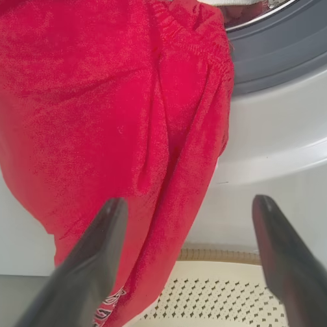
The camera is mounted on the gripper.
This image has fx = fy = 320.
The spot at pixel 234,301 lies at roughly 40 centimetres from the camera.
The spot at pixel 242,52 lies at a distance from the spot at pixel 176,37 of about 6 centimetres.
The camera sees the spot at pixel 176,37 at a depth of 20 centimetres.
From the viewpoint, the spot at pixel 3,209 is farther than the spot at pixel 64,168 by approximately 11 centimetres.
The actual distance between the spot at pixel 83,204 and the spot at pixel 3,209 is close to 14 centimetres.
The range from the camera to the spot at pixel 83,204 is 20 centimetres.
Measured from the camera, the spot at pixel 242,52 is 23 centimetres away.
